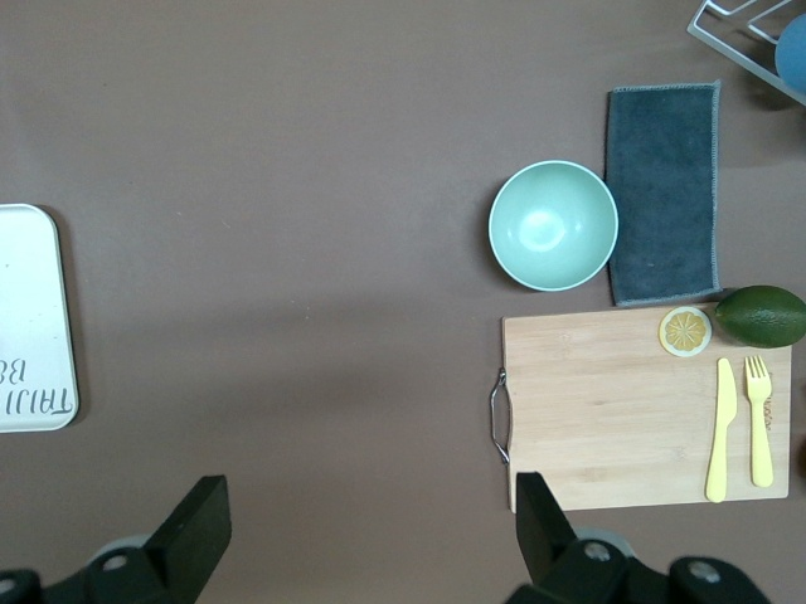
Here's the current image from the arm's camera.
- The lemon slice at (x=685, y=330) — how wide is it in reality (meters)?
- Somewhere near 0.059 m.
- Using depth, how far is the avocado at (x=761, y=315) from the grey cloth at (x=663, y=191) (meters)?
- 0.164 m
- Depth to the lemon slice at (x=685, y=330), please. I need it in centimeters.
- About 54.9 cm.
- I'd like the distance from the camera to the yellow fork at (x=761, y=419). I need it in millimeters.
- The camera is 562 mm from the yellow fork at (x=761, y=419).
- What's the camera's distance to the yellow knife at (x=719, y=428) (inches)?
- About 22.2 in.
